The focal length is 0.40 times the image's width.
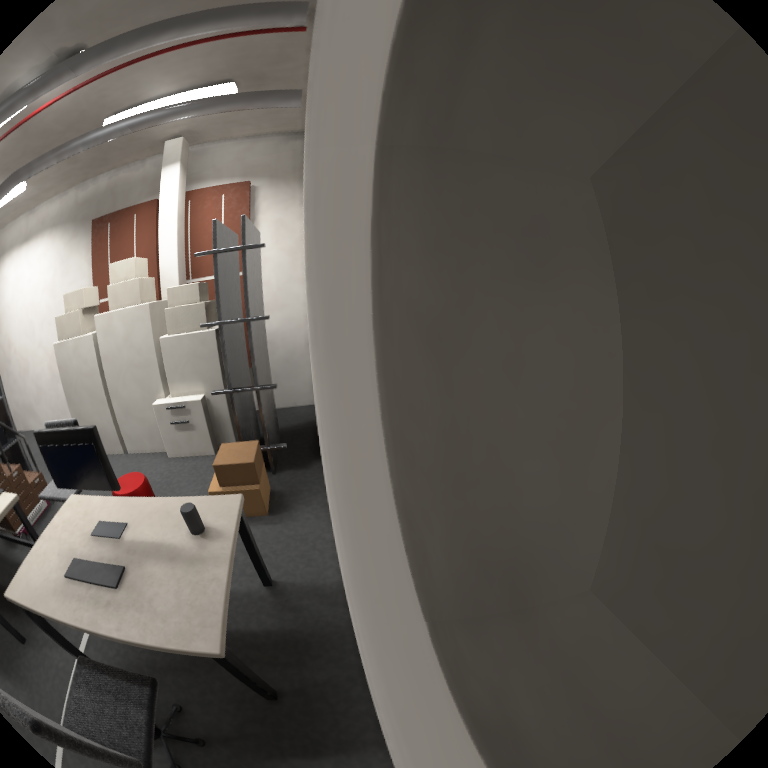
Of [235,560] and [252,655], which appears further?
[235,560]

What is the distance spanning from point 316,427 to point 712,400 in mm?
3871

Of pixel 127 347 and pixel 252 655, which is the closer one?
pixel 252 655

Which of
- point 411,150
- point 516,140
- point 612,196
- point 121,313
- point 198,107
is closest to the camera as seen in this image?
point 612,196

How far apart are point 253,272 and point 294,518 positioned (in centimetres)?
216.8

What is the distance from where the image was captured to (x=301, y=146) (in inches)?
127.76

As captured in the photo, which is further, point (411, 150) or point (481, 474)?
point (411, 150)

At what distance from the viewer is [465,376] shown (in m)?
0.409

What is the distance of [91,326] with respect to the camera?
99.12 inches

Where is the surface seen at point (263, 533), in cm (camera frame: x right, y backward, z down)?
(-93.5, -204.4, 116.0)

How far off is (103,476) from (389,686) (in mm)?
1506

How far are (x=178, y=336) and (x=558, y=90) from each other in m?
3.493

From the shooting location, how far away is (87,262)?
281.1cm

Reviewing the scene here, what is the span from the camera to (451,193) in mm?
366

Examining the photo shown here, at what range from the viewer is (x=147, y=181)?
2.756m

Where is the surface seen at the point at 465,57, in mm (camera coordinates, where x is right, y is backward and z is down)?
(111, -230, -443)

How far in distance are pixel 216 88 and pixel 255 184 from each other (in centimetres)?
164.0

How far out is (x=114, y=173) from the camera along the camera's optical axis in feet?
8.169

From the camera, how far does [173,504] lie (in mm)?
1251

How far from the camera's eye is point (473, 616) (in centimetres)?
40.6

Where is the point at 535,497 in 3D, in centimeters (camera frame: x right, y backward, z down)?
(15.7, -27.5, 11.8)

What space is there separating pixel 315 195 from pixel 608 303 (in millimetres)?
206

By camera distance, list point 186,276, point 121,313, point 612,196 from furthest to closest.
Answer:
point 186,276, point 121,313, point 612,196
